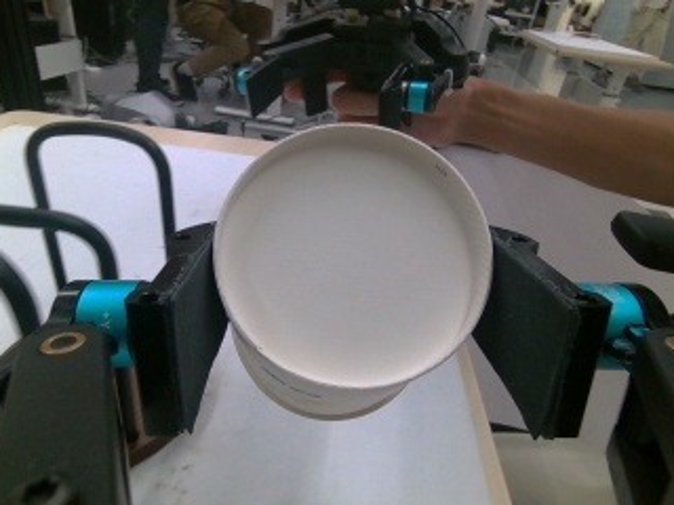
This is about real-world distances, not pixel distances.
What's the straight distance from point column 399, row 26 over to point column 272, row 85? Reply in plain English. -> Around 8.3cm, point to point.
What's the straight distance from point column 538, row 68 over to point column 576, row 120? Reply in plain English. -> Around 371.8cm, point to point.
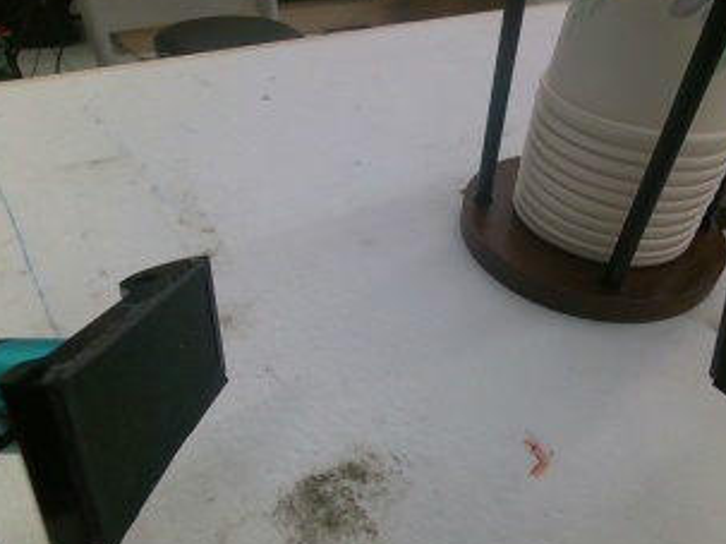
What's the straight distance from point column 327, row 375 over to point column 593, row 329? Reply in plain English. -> Around 9.2cm, point to point.
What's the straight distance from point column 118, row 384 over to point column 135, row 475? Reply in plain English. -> Around 1.2cm, point to point.
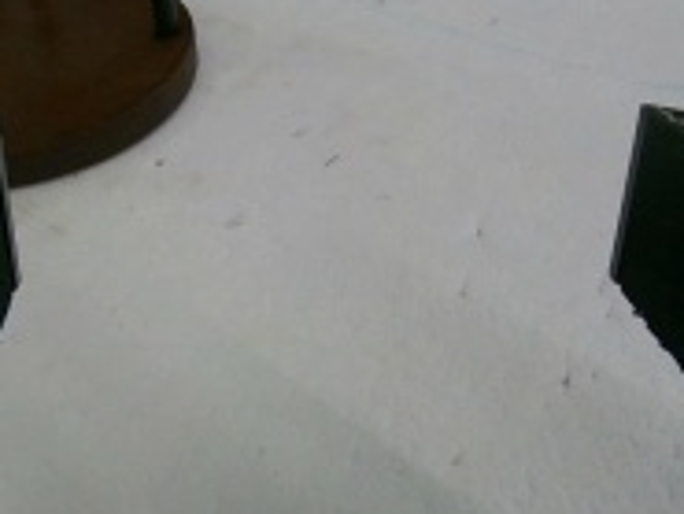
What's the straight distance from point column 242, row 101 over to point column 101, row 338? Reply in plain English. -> Around 8.9cm, point to point.
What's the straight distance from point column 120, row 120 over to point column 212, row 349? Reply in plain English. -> Around 7.4cm, point to point.
